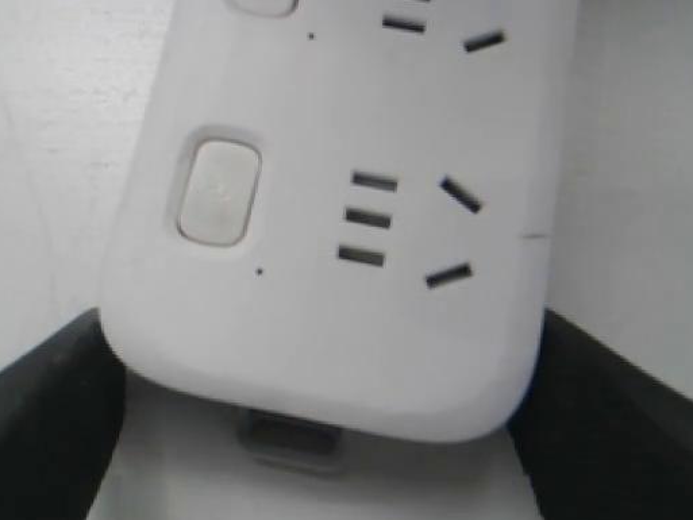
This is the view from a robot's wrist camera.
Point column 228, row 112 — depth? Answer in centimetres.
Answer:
9.8 centimetres.
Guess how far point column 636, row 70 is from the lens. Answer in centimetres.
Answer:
15.1 centimetres.
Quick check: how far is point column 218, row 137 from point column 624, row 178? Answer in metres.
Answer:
0.093 metres.
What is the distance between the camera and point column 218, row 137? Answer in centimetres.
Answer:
9.8 centimetres.
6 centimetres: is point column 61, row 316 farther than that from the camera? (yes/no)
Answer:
Yes.
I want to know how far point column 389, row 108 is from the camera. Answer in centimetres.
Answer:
9.9 centimetres.
